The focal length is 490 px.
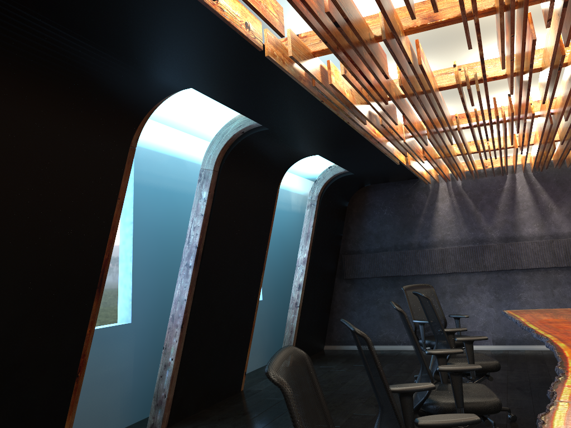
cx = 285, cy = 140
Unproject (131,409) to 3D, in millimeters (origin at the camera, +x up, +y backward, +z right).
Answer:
(-2944, -5357, -1683)

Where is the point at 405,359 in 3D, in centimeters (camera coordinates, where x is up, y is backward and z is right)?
(-356, -794, 195)

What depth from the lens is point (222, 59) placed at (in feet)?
11.7

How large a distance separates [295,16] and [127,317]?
154 inches

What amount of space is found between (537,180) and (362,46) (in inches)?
258

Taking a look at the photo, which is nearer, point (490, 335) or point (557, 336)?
point (557, 336)

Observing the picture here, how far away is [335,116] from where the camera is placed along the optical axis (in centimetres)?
509

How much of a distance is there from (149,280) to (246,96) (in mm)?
2946

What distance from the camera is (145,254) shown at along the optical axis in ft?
19.5

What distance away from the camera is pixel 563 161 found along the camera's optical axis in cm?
774

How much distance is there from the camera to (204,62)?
3.61m

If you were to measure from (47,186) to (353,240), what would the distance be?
7.05 metres

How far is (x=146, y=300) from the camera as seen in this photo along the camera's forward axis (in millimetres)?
5843

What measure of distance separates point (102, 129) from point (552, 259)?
7608 millimetres

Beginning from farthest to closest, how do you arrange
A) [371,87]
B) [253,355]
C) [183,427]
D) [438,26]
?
[253,355], [183,427], [371,87], [438,26]

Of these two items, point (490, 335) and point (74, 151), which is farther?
point (490, 335)

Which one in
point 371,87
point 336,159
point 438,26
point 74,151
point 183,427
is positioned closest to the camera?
point 438,26

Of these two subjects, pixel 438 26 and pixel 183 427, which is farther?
pixel 183 427

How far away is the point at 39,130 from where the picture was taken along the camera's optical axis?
11.2 ft

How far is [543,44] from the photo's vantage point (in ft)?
16.2

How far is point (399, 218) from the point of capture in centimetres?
938

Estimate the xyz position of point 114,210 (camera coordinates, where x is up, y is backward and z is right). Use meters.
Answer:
(-0.59, -4.13, -1.44)

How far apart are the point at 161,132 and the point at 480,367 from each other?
15.7ft
